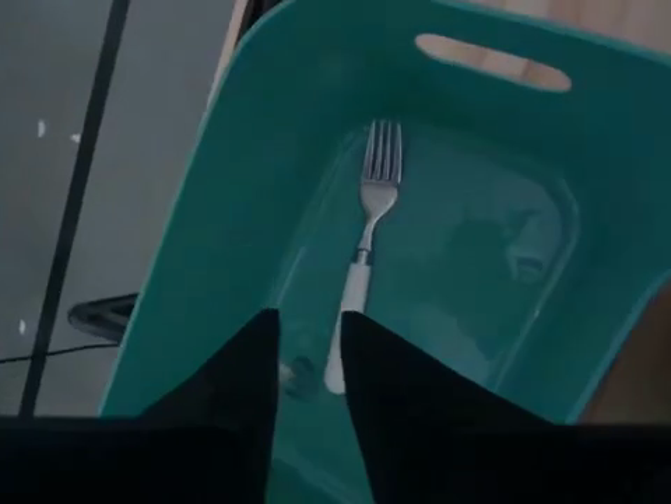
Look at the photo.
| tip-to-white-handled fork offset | right: 5.3 cm; up: 0.7 cm; forward: 17.9 cm |
